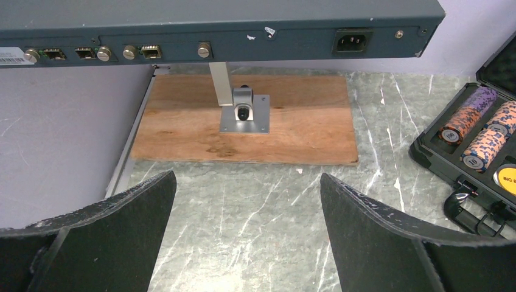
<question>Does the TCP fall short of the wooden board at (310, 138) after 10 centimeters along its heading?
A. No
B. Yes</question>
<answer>B</answer>
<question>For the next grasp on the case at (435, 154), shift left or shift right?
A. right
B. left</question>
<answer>A</answer>
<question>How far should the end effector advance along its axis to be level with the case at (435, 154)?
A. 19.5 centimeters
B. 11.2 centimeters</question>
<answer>A</answer>
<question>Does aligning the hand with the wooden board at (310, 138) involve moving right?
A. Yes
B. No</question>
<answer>A</answer>
